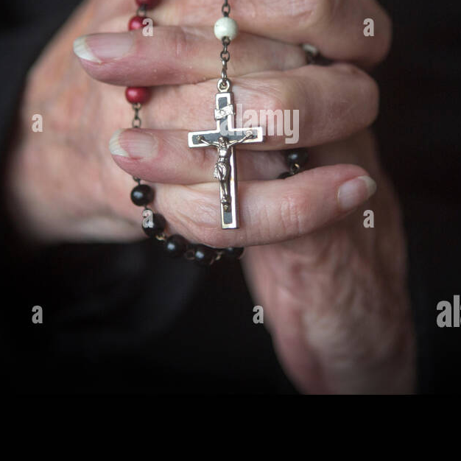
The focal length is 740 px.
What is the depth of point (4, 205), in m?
0.30
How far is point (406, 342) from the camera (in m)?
0.31
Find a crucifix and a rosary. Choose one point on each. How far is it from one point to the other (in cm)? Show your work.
Crucifix: pixel (224, 153), depth ≈ 22.7 cm
Rosary: pixel (221, 109), depth ≈ 22.9 cm
Offset in the image plane ≈ 1.4 cm
Depth offset = 22.9 - 22.7 = 0.2 cm
Total distance = √(offset in the image plane² + depth offset²) = √(1.4² + 0.2²) = 1.4 cm
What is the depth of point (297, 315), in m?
0.29
